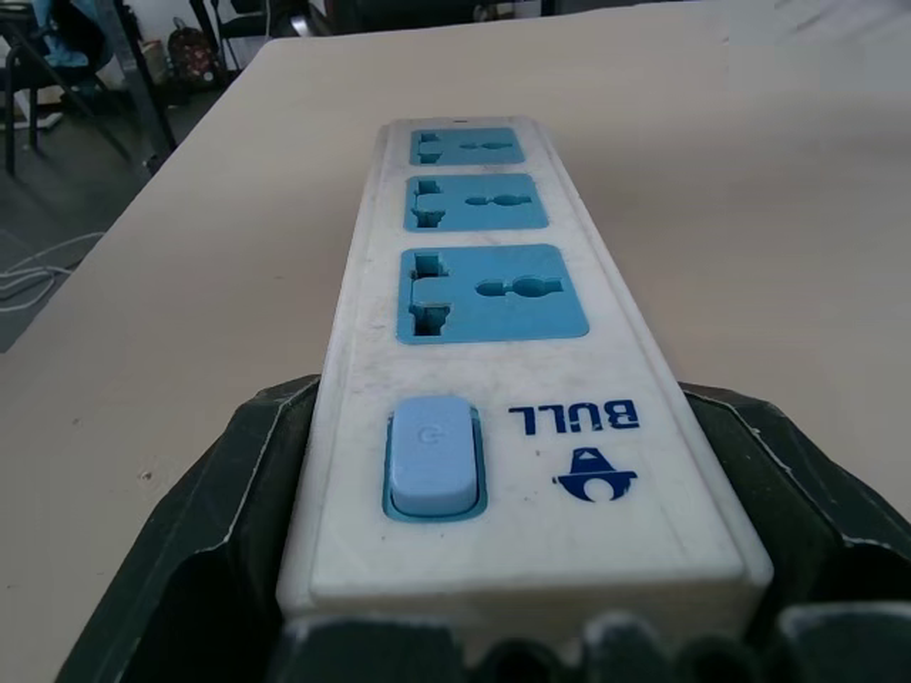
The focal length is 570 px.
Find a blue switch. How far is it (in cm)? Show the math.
Position in the image: (432, 475)
Edges: (389, 456), (474, 456)
Size in pixels = 474 - 389 = 85 px
Physical size ≈ 1.0 cm
Distance from the camera = focal length * physical size / size in pixels = 570 * 1.0 / 85 = 6.7 cm
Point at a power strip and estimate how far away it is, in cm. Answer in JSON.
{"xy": [514, 477], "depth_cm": 6.9}
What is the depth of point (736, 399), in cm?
7.7
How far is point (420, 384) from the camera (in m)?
0.082
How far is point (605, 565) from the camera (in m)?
0.060
